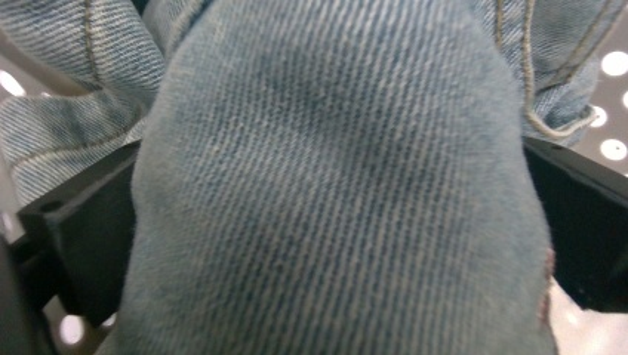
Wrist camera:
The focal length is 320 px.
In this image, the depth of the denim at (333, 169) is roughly 5 centimetres.
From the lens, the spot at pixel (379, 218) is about 5 centimetres away.
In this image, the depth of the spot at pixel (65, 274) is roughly 6 centimetres.
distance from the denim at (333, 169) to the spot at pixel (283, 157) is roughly 1 centimetre
